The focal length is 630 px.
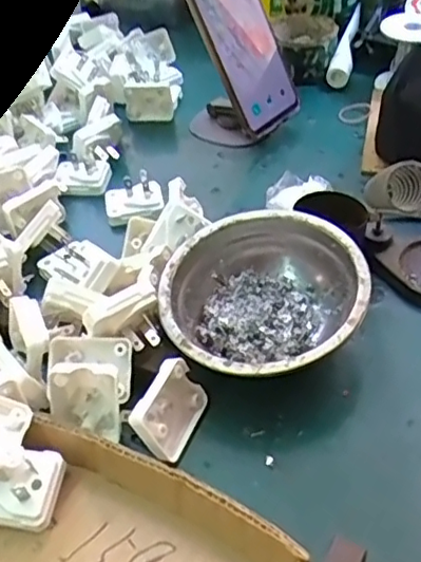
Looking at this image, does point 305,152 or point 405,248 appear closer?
point 405,248

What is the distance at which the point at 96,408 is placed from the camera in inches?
14.39

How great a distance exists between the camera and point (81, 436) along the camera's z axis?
33.8cm

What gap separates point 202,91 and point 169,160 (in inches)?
3.41

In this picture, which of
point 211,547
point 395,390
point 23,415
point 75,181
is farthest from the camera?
point 75,181

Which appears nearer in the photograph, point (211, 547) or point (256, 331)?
point (211, 547)

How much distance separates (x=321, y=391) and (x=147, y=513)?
0.410 feet

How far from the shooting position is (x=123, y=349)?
37.4 cm

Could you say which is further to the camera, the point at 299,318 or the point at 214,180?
the point at 214,180

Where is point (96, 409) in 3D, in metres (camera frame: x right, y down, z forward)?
(-0.065, 0.074, 0.365)

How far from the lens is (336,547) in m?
0.282

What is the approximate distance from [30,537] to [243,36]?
1.370 ft

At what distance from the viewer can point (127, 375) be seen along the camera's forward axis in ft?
1.236

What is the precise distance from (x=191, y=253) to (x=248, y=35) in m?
0.231

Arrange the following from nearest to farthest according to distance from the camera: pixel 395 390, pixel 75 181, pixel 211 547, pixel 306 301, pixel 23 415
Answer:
pixel 211 547
pixel 23 415
pixel 395 390
pixel 306 301
pixel 75 181

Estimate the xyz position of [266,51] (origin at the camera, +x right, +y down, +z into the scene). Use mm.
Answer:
(50, -205, 553)

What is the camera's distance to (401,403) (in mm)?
371

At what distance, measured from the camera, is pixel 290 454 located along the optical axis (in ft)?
1.151

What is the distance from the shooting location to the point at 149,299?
39.0 cm

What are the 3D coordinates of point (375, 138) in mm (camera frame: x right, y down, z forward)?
(144, -125, 541)

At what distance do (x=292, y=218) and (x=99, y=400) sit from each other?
0.564 ft

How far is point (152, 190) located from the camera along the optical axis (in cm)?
51.8

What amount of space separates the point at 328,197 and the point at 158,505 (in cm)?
24.3
